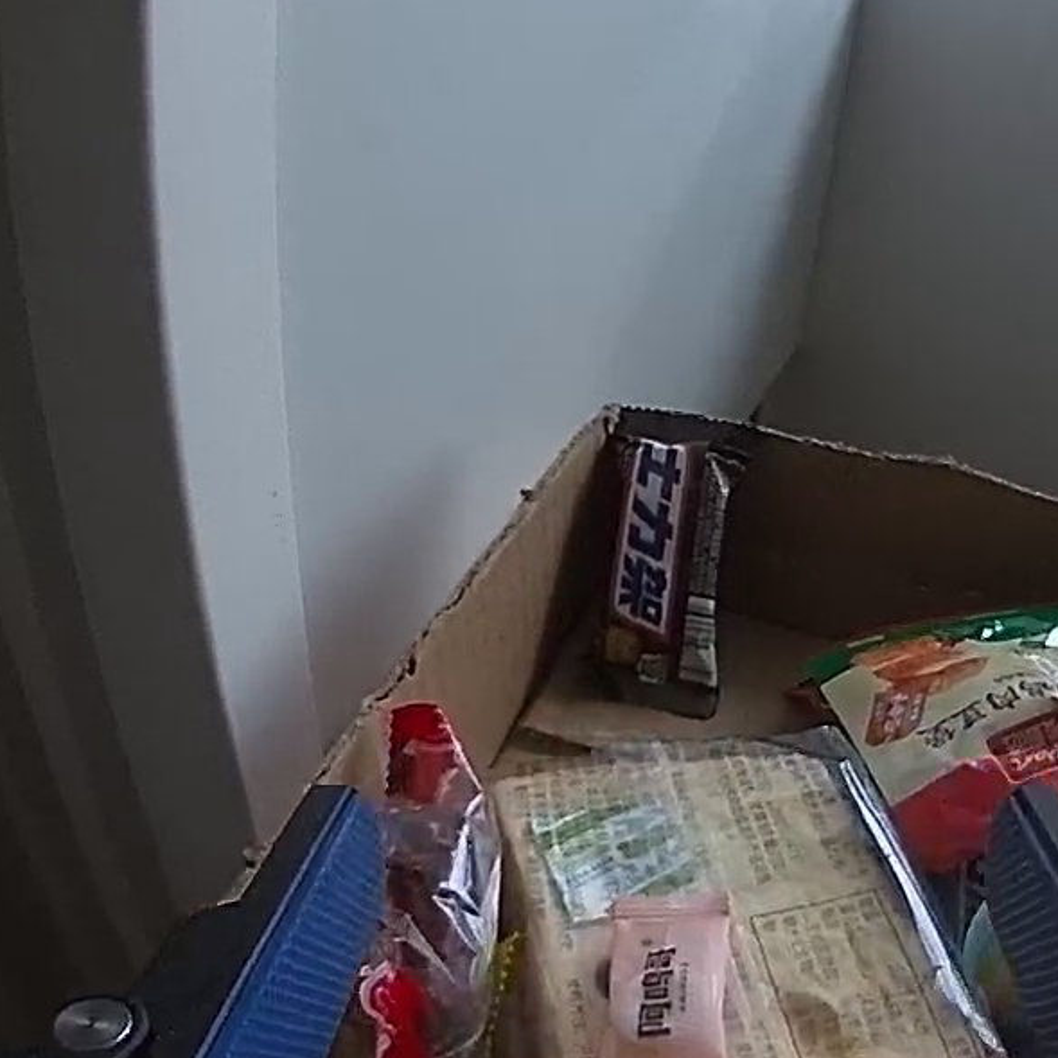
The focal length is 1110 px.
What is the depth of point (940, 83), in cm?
72.9
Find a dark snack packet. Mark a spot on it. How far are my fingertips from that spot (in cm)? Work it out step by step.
Where the fingertips would meet: at (683, 799), depth ≈ 13.1 cm
Dark snack packet: at (670, 514), depth ≈ 30.9 cm
Ahead = object depth − fingertip depth = 30.9 − 13.1 = 17.8 cm
Right of the fingertips ≈ -0.4 cm
Down from the fingertips ≈ -3.4 cm
Total distance = √(ahead² + right² + down²) = √(17.8² + (-0.4)² + (-3.4)²) = 18.1 cm
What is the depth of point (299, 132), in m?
0.206
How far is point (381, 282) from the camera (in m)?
0.258
